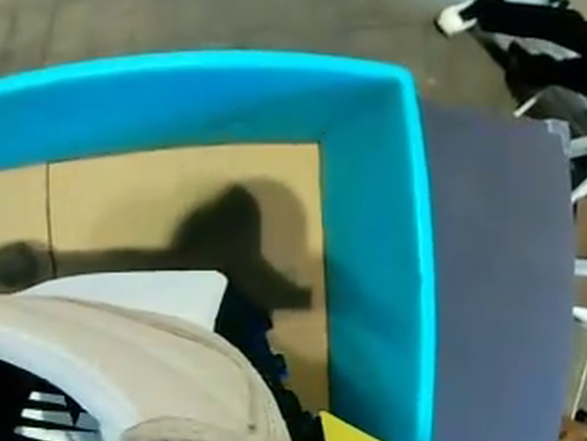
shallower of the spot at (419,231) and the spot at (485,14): spot at (419,231)
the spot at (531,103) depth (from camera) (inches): 52.5
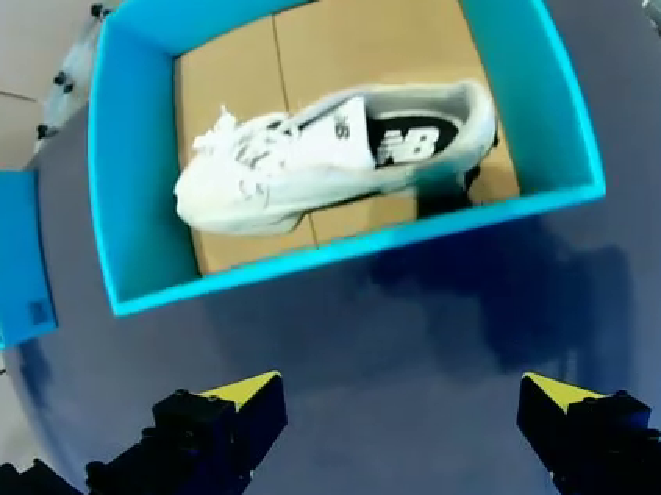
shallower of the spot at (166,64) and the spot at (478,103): spot at (478,103)
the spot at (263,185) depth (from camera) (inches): 9.3
